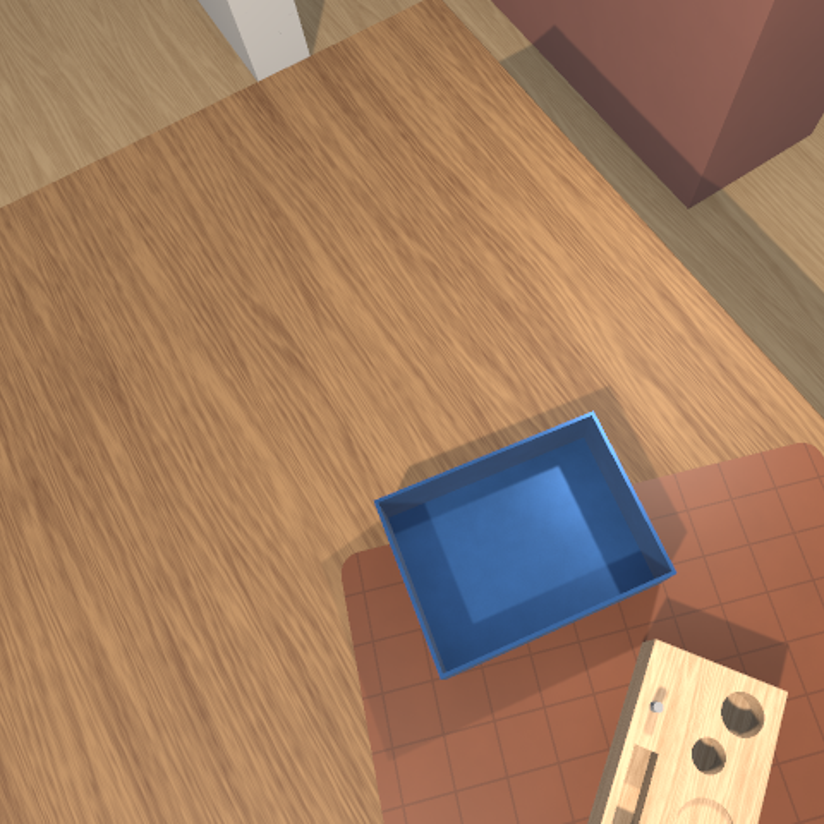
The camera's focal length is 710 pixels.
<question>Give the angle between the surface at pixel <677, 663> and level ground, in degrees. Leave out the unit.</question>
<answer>0</answer>
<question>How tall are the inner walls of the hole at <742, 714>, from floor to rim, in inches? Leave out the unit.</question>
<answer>1.0</answer>
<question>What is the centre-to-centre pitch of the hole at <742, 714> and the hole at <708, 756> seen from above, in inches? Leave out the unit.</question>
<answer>1.4</answer>
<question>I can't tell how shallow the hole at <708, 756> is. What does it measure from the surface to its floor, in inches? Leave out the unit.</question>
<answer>1.0</answer>
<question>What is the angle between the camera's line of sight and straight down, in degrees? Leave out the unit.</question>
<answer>22</answer>
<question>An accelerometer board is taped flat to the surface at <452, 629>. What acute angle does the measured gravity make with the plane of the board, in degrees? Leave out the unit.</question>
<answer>90</answer>
